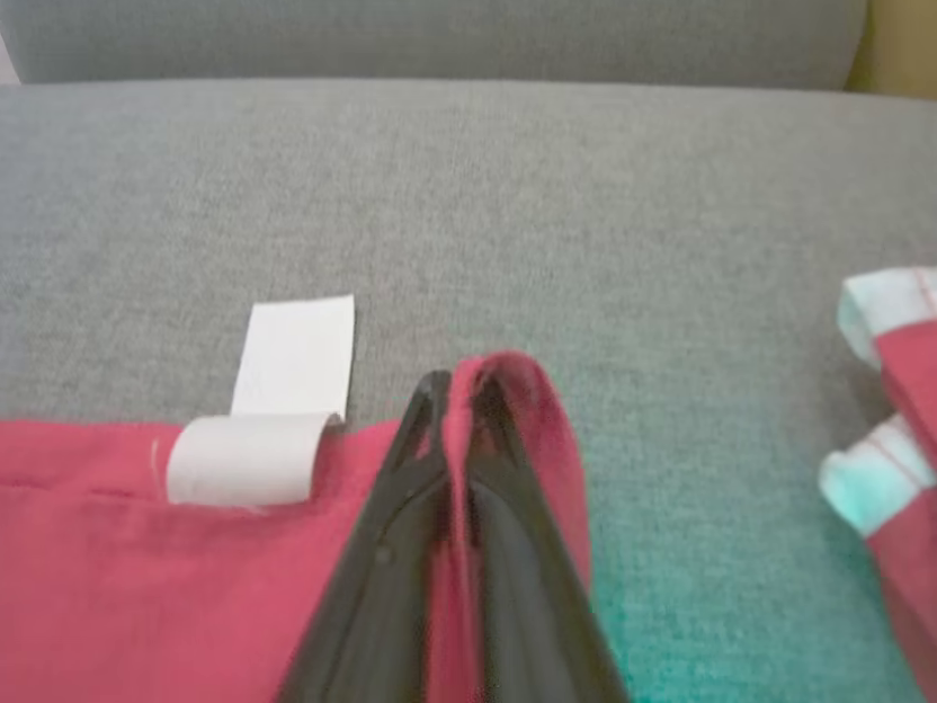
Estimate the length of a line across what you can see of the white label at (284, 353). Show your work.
True size ≈ 2.6 cm
Opposite edges: (242, 353), (352, 355)
Apparent size = √((352 − 242)² + (355 − 353)²) = 110 px
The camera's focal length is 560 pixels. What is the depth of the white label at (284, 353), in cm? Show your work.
Distance = focal length × true size ÷ apparent size = 560 × 2.6 ÷ 110 = 13.2 cm
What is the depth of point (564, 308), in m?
0.133
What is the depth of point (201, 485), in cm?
10.6
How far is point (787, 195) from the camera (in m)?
0.152
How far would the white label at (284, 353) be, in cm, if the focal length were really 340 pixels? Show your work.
Distance = focal length × true size ÷ apparent size = 340 × 2.6 ÷ 110 = 8.0 cm
